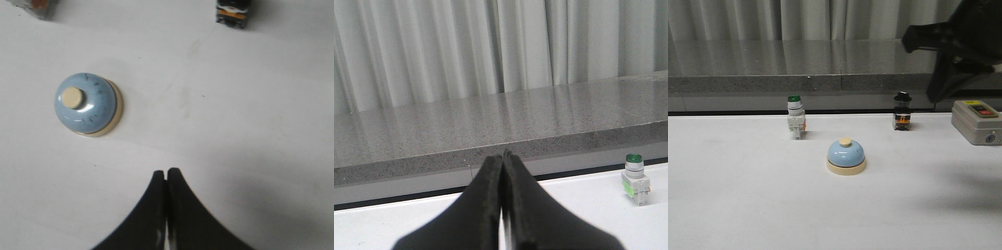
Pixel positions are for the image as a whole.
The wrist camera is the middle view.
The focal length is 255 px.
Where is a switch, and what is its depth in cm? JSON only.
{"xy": [635, 179], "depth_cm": 42.2}
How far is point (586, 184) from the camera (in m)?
0.515
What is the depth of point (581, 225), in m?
0.067
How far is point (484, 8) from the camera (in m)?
1.042
